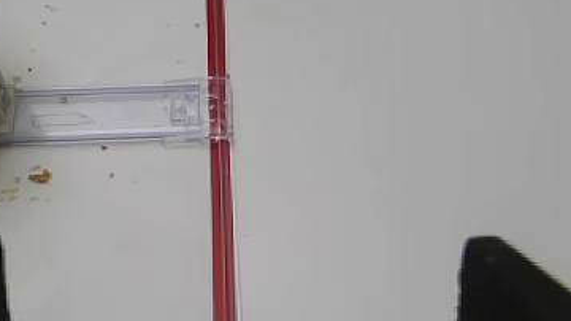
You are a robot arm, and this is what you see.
The approach-axis offset between the TCP and the red strip is 0.21 m.
